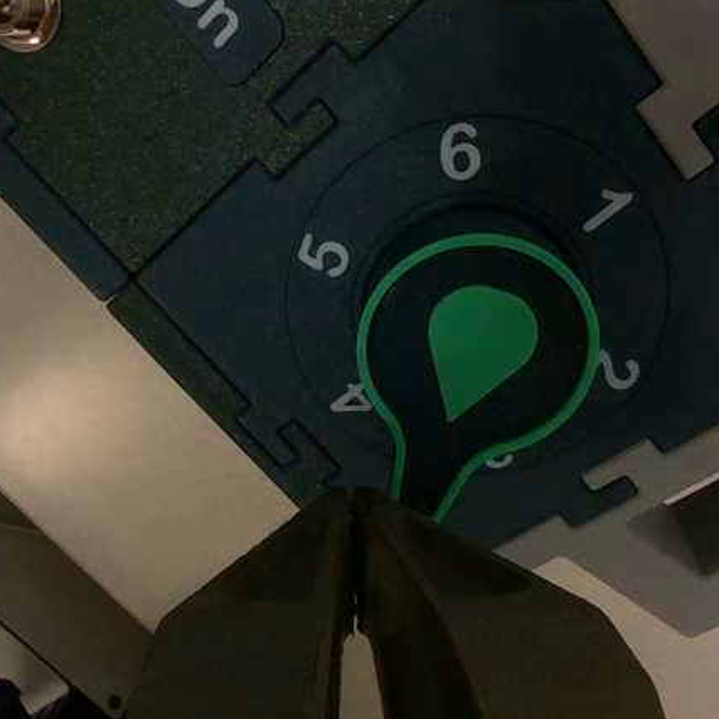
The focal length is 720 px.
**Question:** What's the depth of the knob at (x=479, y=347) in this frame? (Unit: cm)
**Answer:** roughly 12.5 cm

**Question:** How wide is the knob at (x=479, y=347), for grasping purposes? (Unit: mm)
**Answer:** roughly 41 mm

